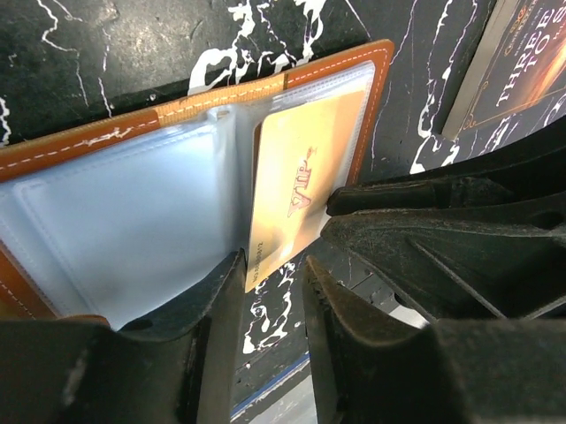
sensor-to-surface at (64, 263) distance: 10.1 cm.
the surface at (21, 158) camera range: 8.2 cm.
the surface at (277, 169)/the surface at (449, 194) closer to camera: The surface at (277, 169).
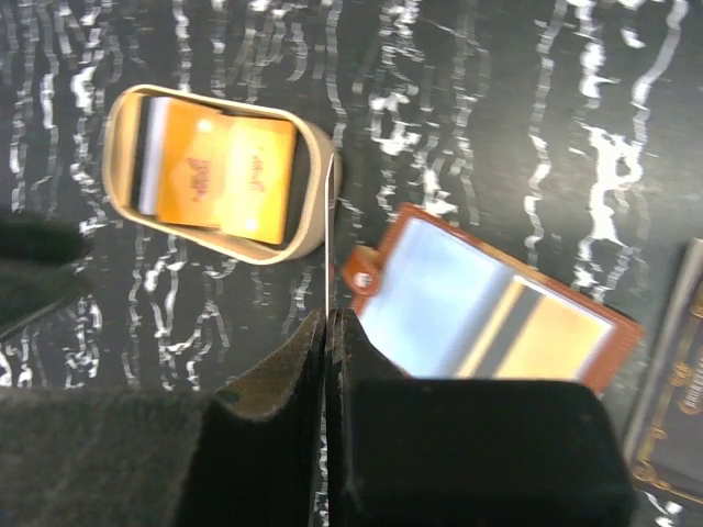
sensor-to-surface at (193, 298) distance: 37.4 cm.
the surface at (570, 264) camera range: 25.4 cm.
